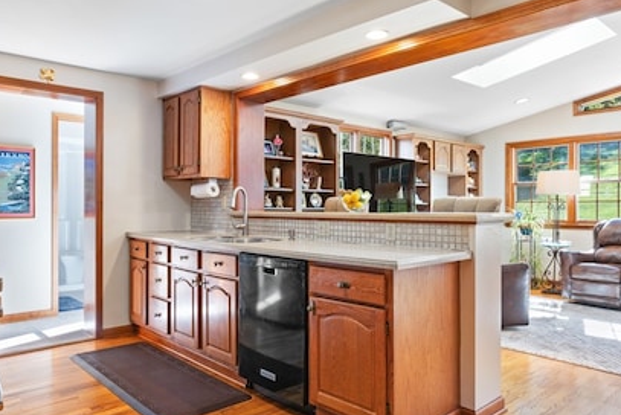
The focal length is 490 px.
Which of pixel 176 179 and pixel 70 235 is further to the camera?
pixel 70 235

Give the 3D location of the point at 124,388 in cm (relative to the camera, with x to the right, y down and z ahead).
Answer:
(-117, 113, 300)

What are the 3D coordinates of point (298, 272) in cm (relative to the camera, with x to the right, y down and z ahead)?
(-7, 35, 263)

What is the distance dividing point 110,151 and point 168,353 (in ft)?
5.91

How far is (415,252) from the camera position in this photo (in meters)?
2.52

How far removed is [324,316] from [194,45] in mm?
2224

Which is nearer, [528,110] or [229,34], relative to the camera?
[229,34]

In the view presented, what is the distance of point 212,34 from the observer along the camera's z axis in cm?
335

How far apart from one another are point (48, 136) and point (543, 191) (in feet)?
19.2

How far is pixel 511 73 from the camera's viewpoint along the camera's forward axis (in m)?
5.56

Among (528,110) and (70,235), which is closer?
(70,235)

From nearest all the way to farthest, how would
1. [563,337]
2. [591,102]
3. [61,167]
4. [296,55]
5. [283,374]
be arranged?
[283,374], [296,55], [563,337], [61,167], [591,102]

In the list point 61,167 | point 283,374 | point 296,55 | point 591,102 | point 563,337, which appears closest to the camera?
point 283,374

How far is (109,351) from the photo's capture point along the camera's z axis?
3754 mm

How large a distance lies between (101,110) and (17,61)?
705mm

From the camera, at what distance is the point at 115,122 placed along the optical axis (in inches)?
168

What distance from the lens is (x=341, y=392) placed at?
2409mm

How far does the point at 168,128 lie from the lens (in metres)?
4.50

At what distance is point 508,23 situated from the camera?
8.70 feet

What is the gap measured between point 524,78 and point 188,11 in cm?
422

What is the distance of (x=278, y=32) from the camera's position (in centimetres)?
325

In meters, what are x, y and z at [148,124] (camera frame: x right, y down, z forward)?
(-1.50, -0.76, 4.51)

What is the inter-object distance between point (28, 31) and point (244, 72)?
1459 millimetres
